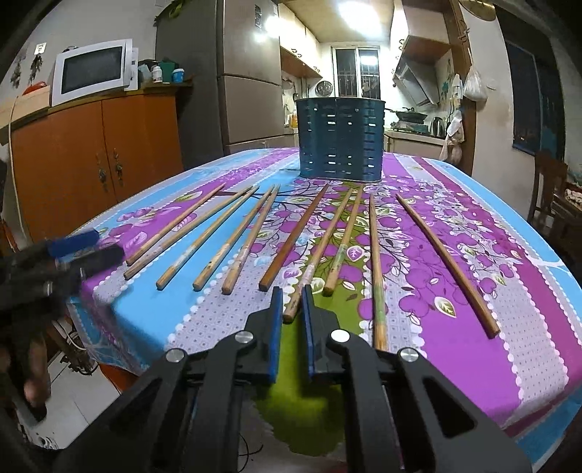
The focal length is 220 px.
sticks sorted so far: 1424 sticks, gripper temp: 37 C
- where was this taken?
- In a home, at a covered table with a kitchen behind it.
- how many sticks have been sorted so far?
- 1424 sticks
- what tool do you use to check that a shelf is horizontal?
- a spirit level
- Which is farther away in this picture, the surface at <275, 338> or the tall fridge seen at <239, 76>? Return JSON.
- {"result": "tall fridge seen at <239, 76>"}
- What's the camera depth reading for the flowered tablecloth seen at <454, 254>? In inches, please. Return JSON.
- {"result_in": 6}
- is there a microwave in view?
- yes, on the left
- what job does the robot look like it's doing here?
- It looks like it's picking up wooden sticks from the table, maybe to put them in the blue basket.
